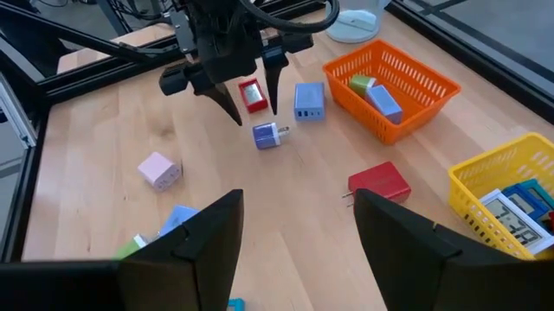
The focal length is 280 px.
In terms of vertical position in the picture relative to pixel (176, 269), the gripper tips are further up.
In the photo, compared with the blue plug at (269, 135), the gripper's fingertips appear lower.
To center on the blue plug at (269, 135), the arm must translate left.
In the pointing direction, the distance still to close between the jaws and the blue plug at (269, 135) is 28.4 centimeters.
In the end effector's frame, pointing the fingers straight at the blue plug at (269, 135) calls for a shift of 2.0 centimeters to the left and 5.9 centimeters down.
